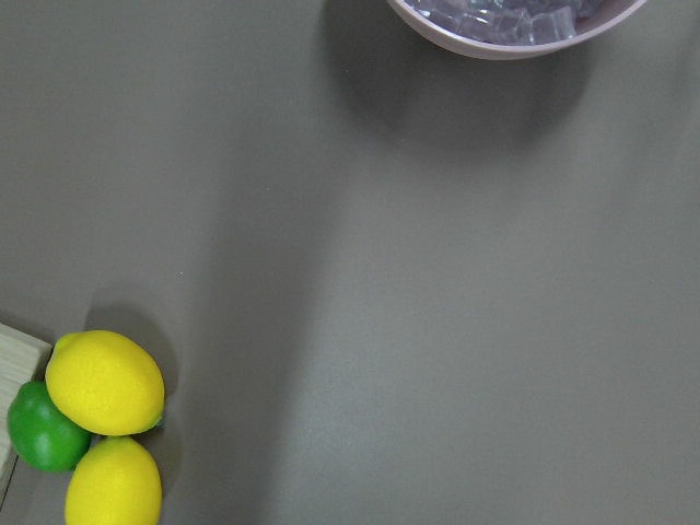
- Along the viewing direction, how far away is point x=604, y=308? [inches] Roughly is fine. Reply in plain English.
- The camera is separated from point x=604, y=308 by 15 in.
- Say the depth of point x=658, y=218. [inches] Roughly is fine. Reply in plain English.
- The camera is separated from point x=658, y=218 by 15 in.
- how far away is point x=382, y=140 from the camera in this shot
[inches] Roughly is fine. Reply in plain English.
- The depth of point x=382, y=140 is 15 in.
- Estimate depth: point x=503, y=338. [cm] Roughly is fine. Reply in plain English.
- Relative to the camera, point x=503, y=338 sits at a depth of 39 cm.
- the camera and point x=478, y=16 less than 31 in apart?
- Yes
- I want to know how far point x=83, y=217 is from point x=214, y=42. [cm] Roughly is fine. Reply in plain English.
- The distance from point x=83, y=217 to point x=214, y=42 is 17 cm.
